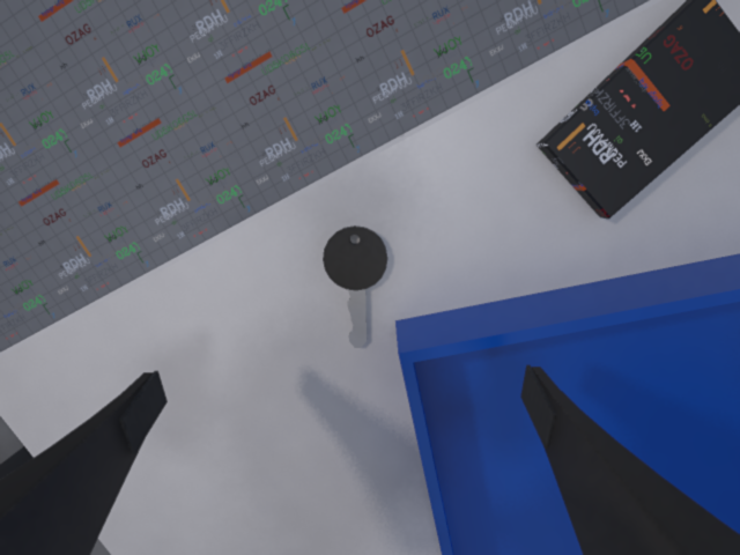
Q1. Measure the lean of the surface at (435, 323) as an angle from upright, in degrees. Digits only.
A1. 0

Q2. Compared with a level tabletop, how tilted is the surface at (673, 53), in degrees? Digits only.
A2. 0

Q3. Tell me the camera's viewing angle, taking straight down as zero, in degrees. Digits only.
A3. 14

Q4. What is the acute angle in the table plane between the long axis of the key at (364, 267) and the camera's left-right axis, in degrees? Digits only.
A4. 73

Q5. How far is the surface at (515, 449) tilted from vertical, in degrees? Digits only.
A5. 90

